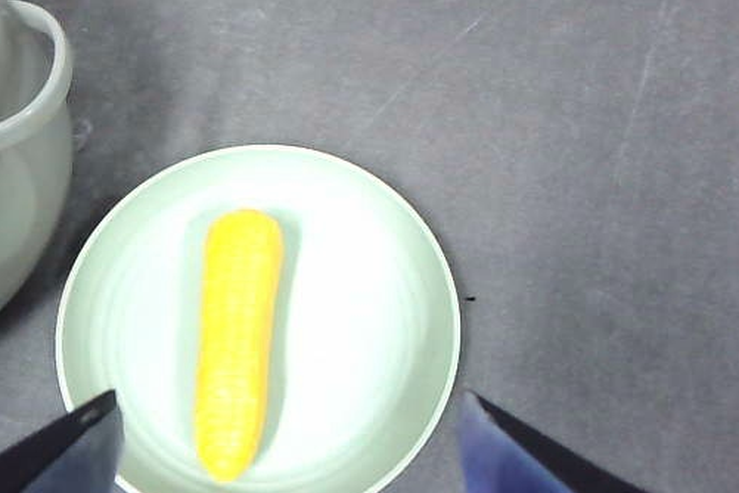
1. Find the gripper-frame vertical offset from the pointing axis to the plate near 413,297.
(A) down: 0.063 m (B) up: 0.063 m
(A)
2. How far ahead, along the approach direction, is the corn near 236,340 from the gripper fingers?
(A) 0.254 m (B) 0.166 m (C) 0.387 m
(B)
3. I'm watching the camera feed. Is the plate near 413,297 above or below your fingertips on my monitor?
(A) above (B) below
(A)
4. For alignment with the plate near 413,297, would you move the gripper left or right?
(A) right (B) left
(A)
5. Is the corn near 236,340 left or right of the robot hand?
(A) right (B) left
(B)
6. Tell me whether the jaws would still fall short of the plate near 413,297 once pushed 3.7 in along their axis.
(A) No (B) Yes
(B)
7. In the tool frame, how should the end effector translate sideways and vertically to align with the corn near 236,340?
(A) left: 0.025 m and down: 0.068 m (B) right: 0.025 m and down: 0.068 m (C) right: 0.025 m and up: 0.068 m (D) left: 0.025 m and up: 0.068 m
(A)
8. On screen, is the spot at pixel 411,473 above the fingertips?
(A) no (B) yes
(A)
